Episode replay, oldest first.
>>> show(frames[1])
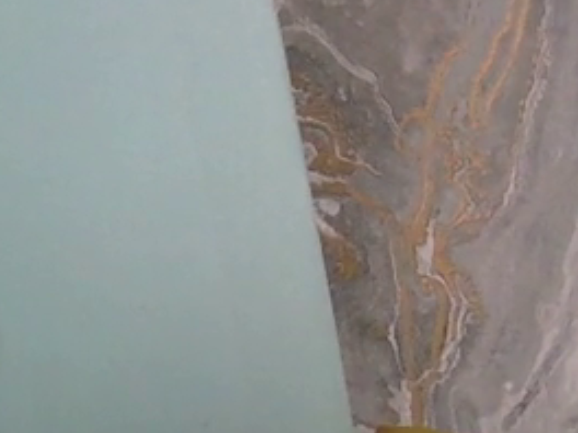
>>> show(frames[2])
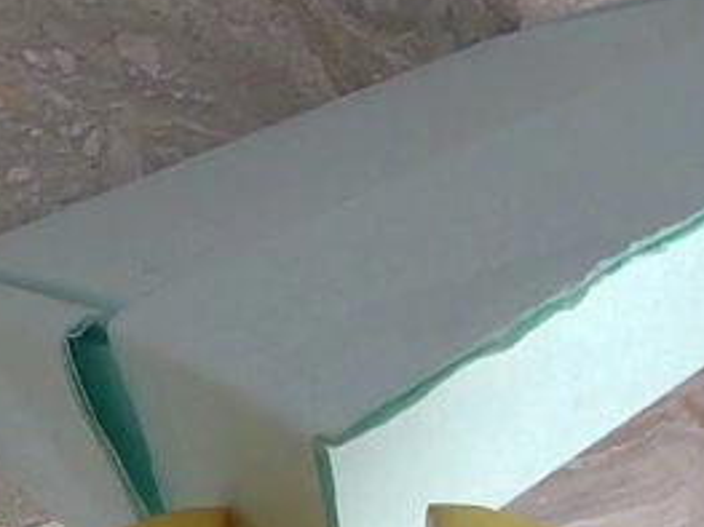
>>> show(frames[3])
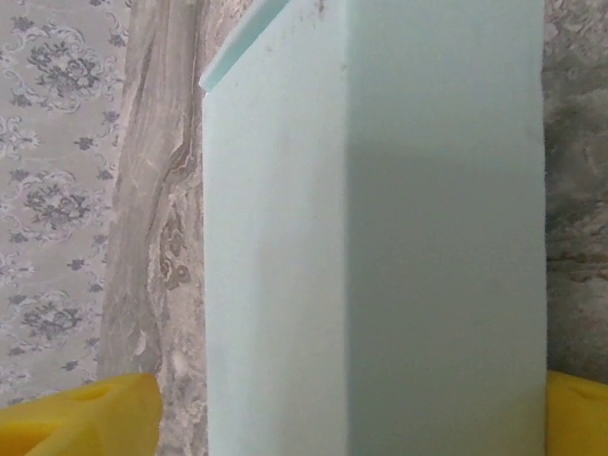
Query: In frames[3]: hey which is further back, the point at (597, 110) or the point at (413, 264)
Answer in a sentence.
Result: Depth comparison of the point at (597, 110) and the point at (413, 264): the farther is the point at (597, 110).
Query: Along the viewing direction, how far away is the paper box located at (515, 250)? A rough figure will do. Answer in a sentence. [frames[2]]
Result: The camera is separated from the paper box located at (515, 250) by 4 in.
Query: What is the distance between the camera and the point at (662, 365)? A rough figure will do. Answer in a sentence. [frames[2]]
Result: The point at (662, 365) has a depth from the camera of 5 in.
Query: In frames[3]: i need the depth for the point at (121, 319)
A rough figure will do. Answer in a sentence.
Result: The point at (121, 319) has a depth from the camera of 15 in.
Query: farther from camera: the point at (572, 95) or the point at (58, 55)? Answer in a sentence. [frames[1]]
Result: Ranking the point at (572, 95) and the point at (58, 55) by depth, the farther comes out as the point at (572, 95).
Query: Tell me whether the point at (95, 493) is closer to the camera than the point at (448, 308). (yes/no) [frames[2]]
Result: no
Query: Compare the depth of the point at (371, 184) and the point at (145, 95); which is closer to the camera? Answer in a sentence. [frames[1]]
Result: From the camera's viewpoint, the closer of the point at (371, 184) and the point at (145, 95) is the point at (145, 95).
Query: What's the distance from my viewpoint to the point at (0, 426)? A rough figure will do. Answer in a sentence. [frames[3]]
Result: The camera is separated from the point at (0, 426) by 3 in.
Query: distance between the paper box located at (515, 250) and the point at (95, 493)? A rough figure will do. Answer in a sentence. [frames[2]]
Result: The vector from the paper box located at (515, 250) to the point at (95, 493) has a length of 3 in.
